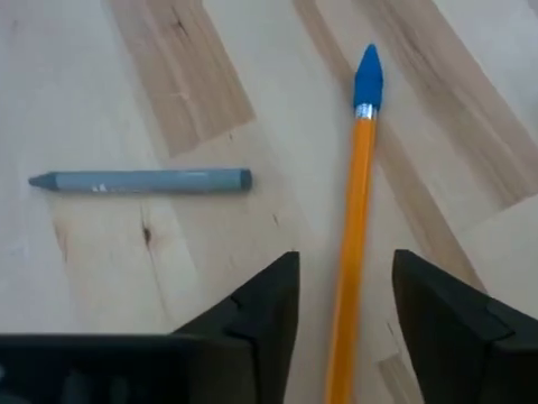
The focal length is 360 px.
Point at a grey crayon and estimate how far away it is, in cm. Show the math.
Location: (219, 180)
Edge pixels: (30, 184), (251, 180)
Size in the image = √((251 − 30)² + (184 − 180)²) = 221 px
Actual size ≈ 8.8 cm
Distance from the camera = focal length × actual size ÷ size in the image = 360 × 8.8 ÷ 221 = 14.3 cm
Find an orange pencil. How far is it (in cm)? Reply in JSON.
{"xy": [369, 76], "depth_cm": 13.8}
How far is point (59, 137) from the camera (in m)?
0.150
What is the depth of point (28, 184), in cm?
14.6
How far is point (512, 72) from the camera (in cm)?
13.9
